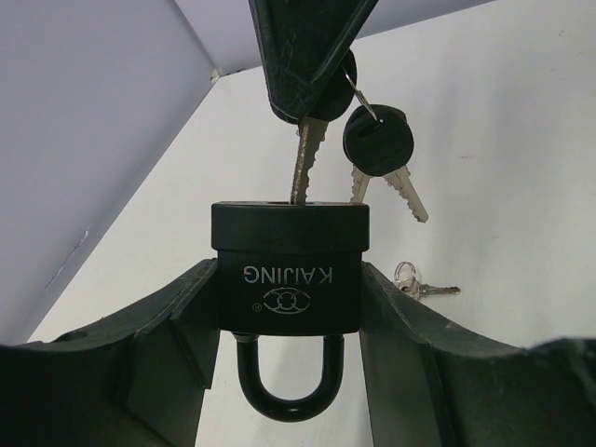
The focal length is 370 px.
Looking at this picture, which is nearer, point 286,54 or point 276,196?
point 286,54

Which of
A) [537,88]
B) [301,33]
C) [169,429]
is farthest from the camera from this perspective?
[537,88]

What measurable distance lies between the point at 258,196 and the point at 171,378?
14.00 inches

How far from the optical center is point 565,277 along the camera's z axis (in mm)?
238

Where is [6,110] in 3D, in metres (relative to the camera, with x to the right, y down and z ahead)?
(-0.389, -0.153, 0.474)

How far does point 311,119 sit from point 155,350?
89 mm

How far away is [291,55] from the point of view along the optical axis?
0.381 ft

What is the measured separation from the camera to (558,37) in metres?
0.385

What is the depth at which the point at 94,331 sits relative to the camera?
0.076 meters

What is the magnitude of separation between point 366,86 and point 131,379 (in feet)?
1.593

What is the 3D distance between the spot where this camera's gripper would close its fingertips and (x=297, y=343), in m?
0.162

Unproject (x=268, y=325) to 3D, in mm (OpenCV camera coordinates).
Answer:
(-12, 34, 128)

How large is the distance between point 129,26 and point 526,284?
0.707 m

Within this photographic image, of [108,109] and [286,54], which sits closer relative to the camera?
[286,54]

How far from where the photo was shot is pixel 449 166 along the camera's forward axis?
0.340m

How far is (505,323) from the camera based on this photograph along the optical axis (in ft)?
0.775

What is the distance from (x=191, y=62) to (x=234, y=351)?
645 mm

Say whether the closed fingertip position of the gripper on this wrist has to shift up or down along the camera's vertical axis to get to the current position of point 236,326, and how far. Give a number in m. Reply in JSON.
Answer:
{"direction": "down", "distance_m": 0.019}

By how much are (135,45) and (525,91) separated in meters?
0.615

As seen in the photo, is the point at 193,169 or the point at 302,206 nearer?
the point at 302,206

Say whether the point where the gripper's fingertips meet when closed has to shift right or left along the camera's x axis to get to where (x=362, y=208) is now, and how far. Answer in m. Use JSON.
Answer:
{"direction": "right", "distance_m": 0.025}

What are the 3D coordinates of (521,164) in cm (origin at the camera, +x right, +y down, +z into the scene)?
(18.6, -5.3, 30.7)

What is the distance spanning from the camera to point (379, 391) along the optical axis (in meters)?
0.100

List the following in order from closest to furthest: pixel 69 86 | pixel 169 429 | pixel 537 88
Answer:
1. pixel 169 429
2. pixel 537 88
3. pixel 69 86

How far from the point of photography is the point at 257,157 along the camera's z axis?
1.604 ft

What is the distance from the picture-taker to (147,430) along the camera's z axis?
0.078 m

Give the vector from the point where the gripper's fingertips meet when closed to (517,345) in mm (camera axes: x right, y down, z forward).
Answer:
(139, 58, 76)
